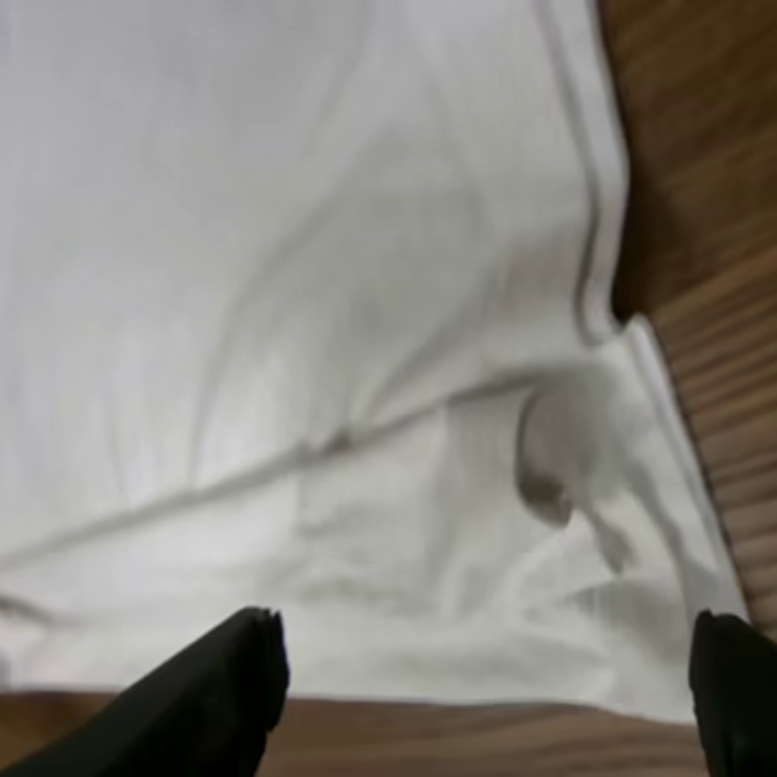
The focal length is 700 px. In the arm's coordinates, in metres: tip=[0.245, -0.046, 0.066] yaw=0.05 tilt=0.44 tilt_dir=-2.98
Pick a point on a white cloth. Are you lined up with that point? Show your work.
White cloth: pixel (223, 367)
Where the gripper would land: (639, 395)
Error right in the image ~ -0.131 m
Error up in the image ~ -0.021 m (measured in the arm's xy plane; from this camera angle, the point appears above the landing spot)
Image right, in the arm's axes = (cos(yaw), sin(yaw)) = (cos(0.05), sin(0.05)) = (0.999, 0.050)
Image up, in the arm's axes = (-sin(yaw), cos(yaw)) = (-0.050, 0.999)
Move = error right * image right + error up * image up = -0.131 * (0.999, 0.050) + (-0.021) * (-0.050, 0.999) = (-0.130, -0.028) m
New position = tip + move = (0.245, -0.046) + (-0.130, -0.028) = (0.115, -0.074) m
Distance to move = sqrt((-0.130)**2 + (-0.028)**2) = 0.133 m
Lined up (within 0.02 m)? 0.133 >= 0.02, so no
